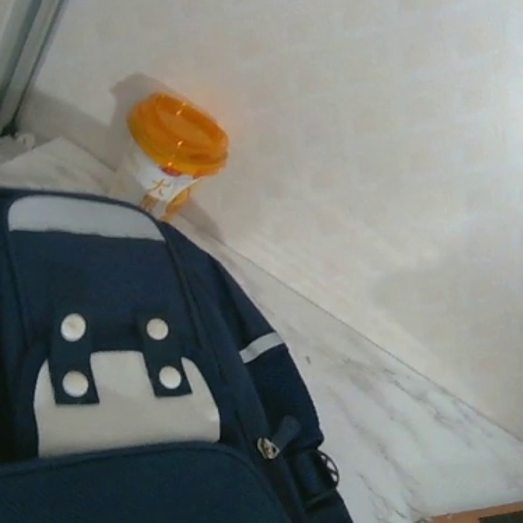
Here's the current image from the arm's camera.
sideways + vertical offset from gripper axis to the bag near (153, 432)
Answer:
5.8 centimeters left, then 17.7 centimeters down.
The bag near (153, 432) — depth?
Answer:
30.1 centimeters.
